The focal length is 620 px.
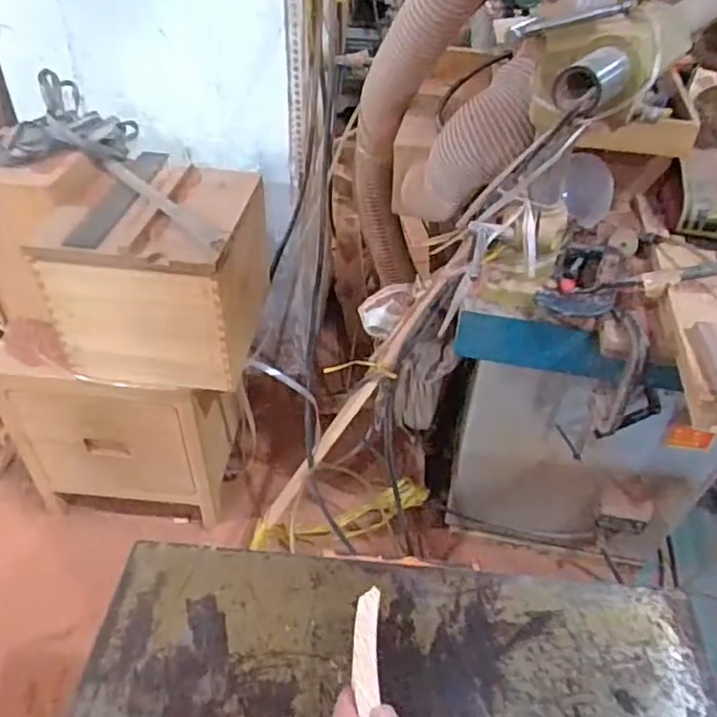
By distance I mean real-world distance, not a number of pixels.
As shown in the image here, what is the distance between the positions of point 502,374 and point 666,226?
15.72 inches

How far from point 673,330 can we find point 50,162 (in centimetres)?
113.4

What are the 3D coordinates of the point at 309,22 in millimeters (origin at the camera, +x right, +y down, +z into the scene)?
(-101, -691, 1262)

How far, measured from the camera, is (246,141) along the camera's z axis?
1409mm

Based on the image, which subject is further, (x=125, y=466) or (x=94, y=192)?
(x=125, y=466)

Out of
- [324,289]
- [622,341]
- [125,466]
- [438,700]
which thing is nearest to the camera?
[438,700]

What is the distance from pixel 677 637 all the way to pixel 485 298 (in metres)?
0.554

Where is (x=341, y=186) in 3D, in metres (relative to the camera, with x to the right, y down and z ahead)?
(-0.059, -0.592, 2.125)

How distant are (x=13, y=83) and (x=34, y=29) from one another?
0.145 metres

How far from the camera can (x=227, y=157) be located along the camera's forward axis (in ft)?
4.740

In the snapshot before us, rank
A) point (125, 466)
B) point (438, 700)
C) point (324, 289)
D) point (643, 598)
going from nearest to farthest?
point (438, 700), point (643, 598), point (125, 466), point (324, 289)

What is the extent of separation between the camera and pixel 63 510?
1.619 m

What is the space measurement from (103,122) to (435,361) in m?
0.843

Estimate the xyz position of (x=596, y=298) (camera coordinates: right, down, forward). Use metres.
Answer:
(0.358, -0.091, 0.927)

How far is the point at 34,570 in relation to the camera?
1.507 m

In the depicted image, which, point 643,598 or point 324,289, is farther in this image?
point 324,289

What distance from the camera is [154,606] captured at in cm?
67.9

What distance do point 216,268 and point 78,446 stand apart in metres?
0.694

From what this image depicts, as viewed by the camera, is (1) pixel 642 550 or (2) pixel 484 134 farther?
(1) pixel 642 550

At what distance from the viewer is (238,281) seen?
3.955 ft

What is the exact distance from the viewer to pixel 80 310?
1.173m

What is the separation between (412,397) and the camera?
151.8 cm

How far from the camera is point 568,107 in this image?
28.14 inches
